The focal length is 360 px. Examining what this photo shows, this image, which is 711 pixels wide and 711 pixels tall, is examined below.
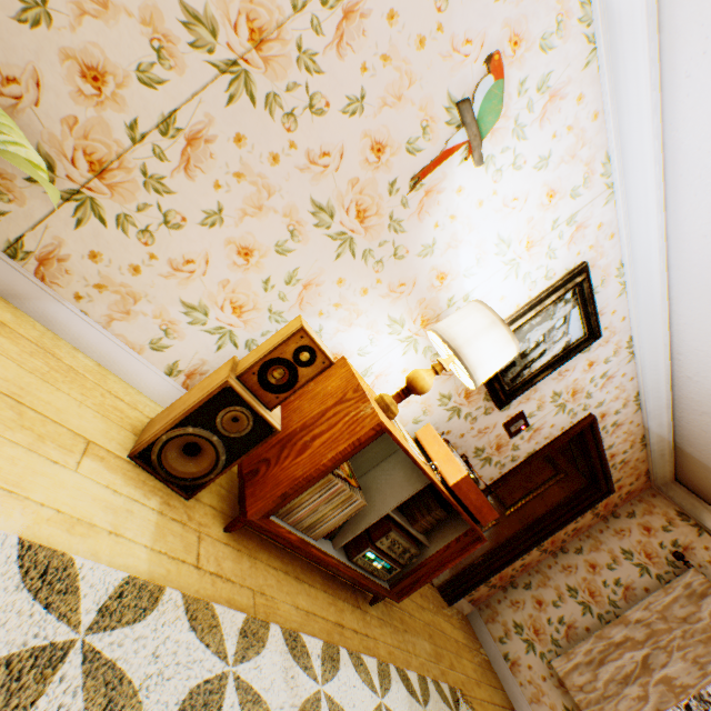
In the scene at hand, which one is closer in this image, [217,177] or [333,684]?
[217,177]

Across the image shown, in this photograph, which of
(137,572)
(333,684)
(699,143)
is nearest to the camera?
(137,572)

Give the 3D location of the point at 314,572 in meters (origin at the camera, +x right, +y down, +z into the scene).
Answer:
(-0.26, 1.38, 2.26)

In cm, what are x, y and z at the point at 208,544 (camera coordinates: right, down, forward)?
(-68, 87, 164)

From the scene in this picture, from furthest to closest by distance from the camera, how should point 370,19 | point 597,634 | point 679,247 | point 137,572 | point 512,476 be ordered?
point 597,634 → point 512,476 → point 679,247 → point 370,19 → point 137,572

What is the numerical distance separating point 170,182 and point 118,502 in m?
1.33

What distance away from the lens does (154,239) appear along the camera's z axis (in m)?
1.62

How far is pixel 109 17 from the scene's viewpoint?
1.25 m

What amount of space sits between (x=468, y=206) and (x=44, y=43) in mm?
1895

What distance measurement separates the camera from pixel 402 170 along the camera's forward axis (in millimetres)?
1804

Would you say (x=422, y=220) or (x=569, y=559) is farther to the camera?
(x=569, y=559)

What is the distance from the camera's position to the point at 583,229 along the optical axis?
91.7 inches

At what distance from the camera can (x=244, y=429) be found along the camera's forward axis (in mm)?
1648

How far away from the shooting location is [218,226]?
167cm

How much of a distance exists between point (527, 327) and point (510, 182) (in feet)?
3.34

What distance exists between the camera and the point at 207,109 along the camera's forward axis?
4.77 feet

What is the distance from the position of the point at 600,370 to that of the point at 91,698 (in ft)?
12.0

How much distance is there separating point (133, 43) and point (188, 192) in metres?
0.51

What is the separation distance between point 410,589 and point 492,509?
2.72 feet

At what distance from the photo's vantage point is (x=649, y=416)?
12.1 feet

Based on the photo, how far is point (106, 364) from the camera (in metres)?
1.81

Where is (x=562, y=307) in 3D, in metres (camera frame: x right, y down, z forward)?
(1.50, -0.35, 2.58)

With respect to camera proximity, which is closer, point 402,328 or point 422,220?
point 422,220
